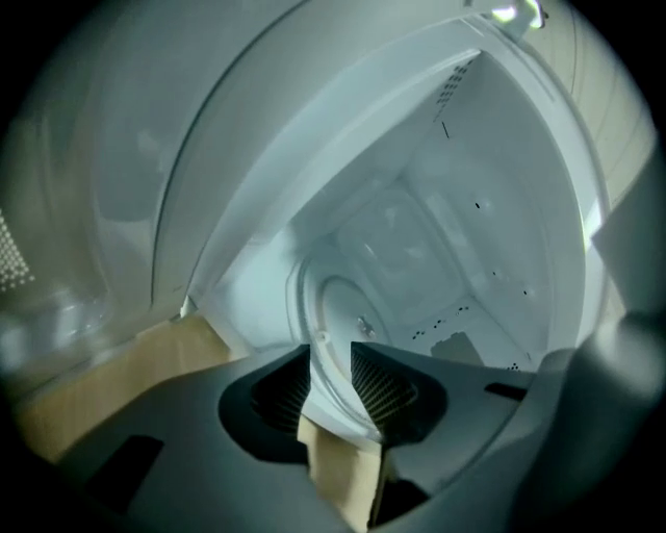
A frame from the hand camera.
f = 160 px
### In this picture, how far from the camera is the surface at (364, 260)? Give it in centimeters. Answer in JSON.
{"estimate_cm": 32.0}

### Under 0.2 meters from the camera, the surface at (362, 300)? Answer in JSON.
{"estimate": false}

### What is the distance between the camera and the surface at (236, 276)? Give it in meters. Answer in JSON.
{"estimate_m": 0.094}

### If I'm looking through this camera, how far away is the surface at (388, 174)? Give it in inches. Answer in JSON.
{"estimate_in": 8.0}

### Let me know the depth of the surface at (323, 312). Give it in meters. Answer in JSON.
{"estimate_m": 0.162}

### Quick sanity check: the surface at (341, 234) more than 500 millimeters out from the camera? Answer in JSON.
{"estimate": false}

